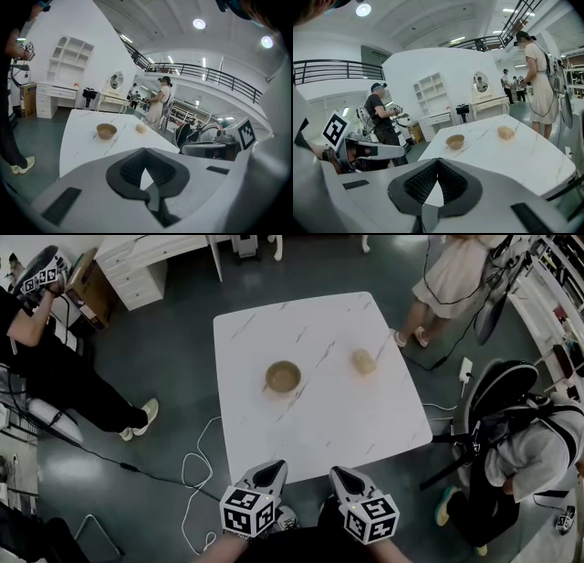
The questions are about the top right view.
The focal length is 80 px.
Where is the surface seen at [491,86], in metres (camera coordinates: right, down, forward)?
(1.579, -0.892, 1.996)

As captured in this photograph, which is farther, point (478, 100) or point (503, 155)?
point (478, 100)

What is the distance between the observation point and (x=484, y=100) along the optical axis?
1755mm

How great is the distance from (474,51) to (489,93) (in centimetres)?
144.1

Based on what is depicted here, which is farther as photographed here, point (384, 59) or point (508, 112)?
point (384, 59)

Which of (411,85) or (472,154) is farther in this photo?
(411,85)

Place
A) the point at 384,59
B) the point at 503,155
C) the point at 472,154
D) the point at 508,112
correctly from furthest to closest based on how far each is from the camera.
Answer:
1. the point at 384,59
2. the point at 508,112
3. the point at 472,154
4. the point at 503,155

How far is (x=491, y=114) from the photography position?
2.113 m

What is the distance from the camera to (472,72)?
205.0 centimetres

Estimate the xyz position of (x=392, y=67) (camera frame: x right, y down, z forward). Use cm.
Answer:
(-187.6, -199.8, 261.9)

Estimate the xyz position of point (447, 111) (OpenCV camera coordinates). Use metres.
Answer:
(0.257, -0.139, 2.080)

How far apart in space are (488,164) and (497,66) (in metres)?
5.454

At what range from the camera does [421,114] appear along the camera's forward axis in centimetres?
258.8

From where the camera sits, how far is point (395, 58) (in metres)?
2.511

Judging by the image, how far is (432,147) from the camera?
53.7 cm

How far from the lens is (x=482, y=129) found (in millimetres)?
526

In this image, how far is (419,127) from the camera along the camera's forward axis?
258.1 cm

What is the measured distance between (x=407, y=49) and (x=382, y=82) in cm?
275.7

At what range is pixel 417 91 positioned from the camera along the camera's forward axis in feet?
7.794

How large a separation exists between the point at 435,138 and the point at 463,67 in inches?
90.49

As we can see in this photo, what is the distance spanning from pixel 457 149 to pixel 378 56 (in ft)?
16.714

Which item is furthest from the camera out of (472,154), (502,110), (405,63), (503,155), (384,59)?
(384,59)

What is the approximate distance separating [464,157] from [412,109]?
2.557 metres
